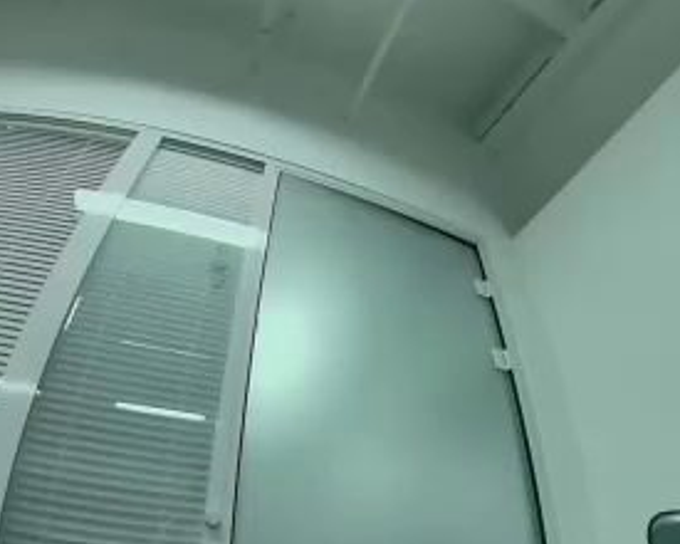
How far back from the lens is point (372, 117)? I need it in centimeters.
Around 209.2 cm.
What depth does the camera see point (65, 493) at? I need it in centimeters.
Around 49.4 cm.
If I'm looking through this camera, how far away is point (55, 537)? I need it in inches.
Around 17.1 in.
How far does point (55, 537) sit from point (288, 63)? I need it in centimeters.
Around 245.0 cm.
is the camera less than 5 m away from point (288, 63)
Yes.
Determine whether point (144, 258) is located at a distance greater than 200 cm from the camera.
No.
